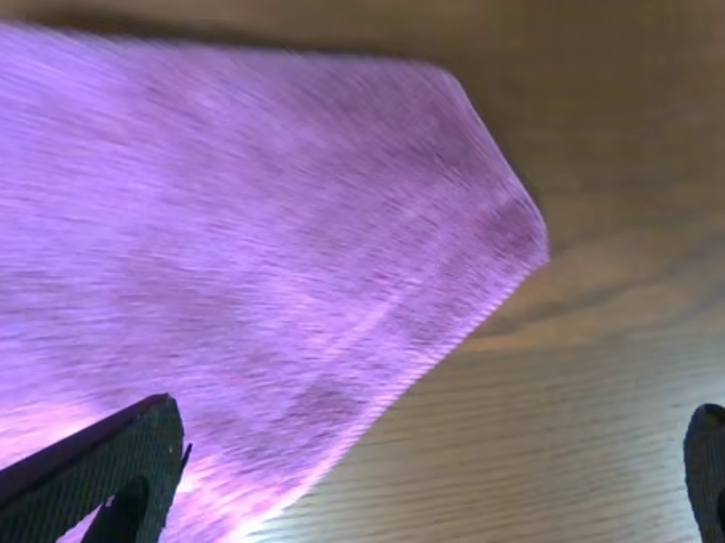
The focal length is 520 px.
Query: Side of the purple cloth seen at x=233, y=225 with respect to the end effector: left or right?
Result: The answer is left.
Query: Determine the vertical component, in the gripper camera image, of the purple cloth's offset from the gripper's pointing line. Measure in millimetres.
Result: Looks like 12 millimetres up.
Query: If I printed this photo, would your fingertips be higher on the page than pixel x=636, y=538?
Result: Yes.
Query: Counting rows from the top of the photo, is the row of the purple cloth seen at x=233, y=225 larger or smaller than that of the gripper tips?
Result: The row number is smaller for the purple cloth seen at x=233, y=225.
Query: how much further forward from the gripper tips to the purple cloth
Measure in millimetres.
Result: Looks like 78 millimetres.
